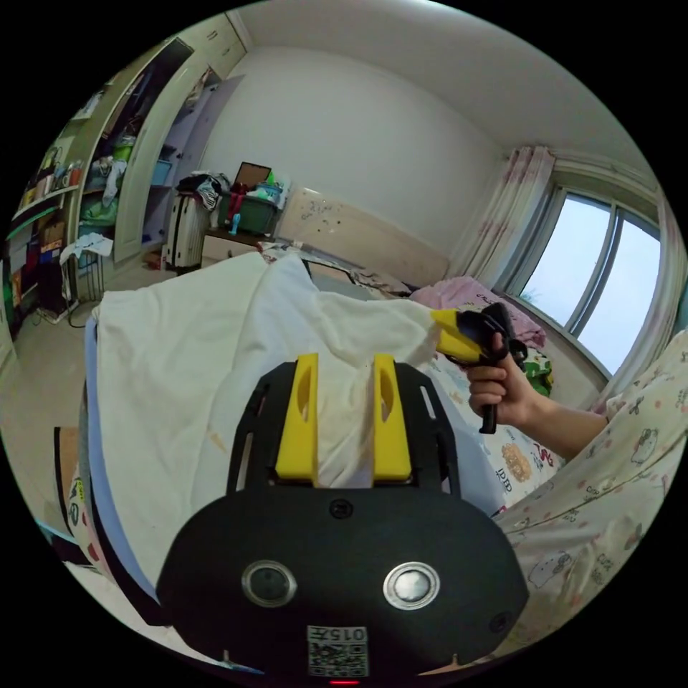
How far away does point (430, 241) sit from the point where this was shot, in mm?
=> 2291 millimetres
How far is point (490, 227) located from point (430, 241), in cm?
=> 82.4 centimetres
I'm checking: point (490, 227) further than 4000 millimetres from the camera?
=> no
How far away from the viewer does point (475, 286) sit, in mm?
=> 1513 millimetres
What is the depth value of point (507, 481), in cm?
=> 47.1 centimetres
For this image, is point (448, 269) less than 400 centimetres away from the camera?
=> yes
